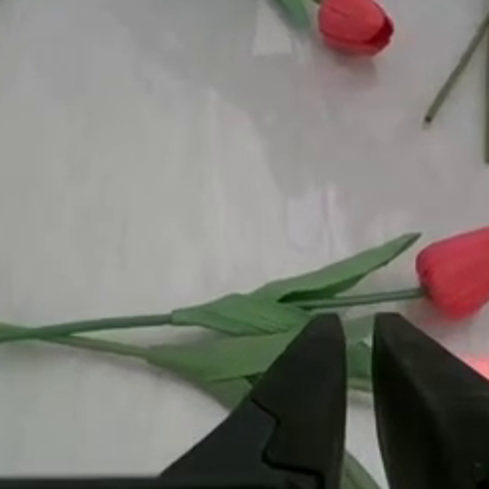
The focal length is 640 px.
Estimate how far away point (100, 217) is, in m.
0.312
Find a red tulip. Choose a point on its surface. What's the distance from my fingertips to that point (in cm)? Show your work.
Where the fingertips would meet: at (361, 343), depth ~ 10.9 cm
Red tulip: at (468, 261), depth ~ 28.4 cm
Forward = object depth - fingertip depth = 28.4 - 10.9 = 17.5 cm
Right of the fingertips ~ 6.4 cm
Down from the fingertips ~ -0.6 cm
Total distance = sqrt(forward**2 + right**2 + down**2) = sqrt(17.5**2 + 6.4**2 + (-0.6)**2) = 18.6 cm
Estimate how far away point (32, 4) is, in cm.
39.6
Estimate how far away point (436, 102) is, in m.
0.387
